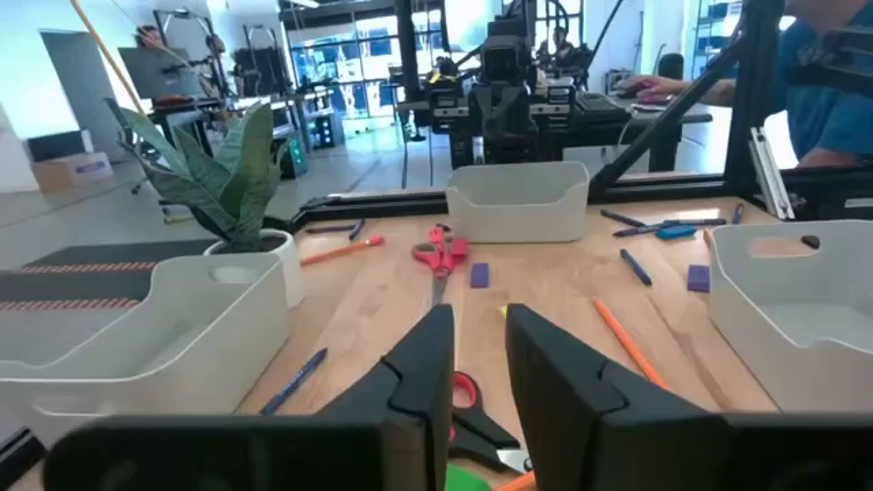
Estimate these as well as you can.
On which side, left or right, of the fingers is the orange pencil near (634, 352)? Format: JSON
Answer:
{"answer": "right"}
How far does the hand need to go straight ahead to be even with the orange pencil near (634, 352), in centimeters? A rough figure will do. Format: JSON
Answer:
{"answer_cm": 21}
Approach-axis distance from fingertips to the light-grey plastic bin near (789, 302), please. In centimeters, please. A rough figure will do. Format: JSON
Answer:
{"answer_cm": 27}
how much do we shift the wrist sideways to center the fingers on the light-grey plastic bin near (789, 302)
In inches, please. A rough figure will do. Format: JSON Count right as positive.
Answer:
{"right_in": 12}
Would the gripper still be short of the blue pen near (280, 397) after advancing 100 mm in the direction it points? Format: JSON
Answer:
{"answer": true}
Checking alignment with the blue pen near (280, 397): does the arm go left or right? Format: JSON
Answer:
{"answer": "left"}
